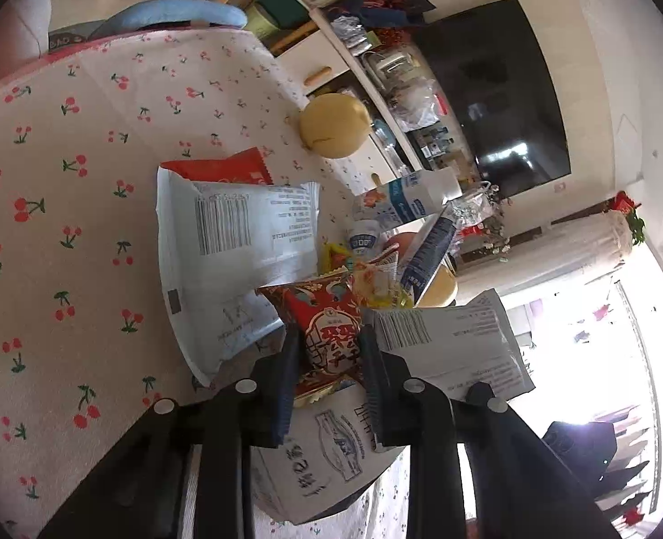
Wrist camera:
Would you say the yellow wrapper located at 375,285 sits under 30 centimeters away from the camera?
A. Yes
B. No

A

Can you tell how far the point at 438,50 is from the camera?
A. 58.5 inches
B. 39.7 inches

B

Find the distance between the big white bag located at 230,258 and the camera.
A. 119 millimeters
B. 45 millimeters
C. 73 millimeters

A

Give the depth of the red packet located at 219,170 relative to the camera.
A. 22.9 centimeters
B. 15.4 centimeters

B

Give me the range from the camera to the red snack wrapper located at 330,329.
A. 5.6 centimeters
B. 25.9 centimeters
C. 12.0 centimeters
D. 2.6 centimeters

C

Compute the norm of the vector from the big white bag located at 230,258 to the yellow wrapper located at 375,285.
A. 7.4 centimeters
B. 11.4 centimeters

B

